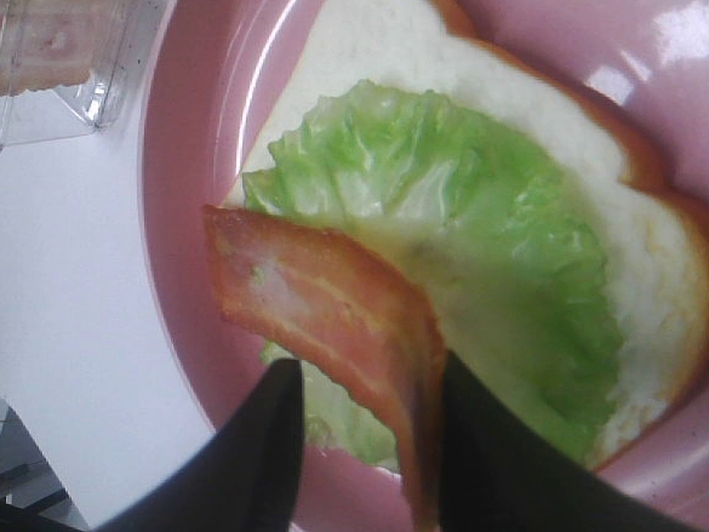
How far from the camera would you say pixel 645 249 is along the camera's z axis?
12.7 centimetres

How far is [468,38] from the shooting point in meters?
0.145

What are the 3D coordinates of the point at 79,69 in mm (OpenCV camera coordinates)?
(-111, -80, 243)

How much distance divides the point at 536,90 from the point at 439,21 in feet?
0.098

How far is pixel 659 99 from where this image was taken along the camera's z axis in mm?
137

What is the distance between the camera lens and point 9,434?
111.1 cm

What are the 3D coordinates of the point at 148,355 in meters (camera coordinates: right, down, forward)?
(-0.094, 0.041, 0.280)

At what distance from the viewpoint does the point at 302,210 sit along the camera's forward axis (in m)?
0.170

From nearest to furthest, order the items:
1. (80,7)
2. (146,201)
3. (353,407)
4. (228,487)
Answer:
(228,487)
(353,407)
(146,201)
(80,7)

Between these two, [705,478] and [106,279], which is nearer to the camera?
[705,478]

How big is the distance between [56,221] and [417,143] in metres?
0.229

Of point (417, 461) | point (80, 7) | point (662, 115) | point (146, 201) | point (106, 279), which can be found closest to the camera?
point (417, 461)

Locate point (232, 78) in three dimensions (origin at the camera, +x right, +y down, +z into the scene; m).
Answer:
(-0.041, -0.064, 0.202)

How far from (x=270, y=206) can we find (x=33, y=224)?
20.1cm

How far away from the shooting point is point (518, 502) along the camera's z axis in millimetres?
71

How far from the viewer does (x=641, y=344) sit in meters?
0.130

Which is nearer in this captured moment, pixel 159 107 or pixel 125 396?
pixel 159 107

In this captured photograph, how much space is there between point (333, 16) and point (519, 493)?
0.434ft

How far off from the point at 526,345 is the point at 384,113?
0.214ft

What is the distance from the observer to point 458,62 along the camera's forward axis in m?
0.142

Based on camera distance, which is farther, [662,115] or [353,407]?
[353,407]

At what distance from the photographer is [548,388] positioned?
0.139m

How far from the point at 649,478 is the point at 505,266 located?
66 mm
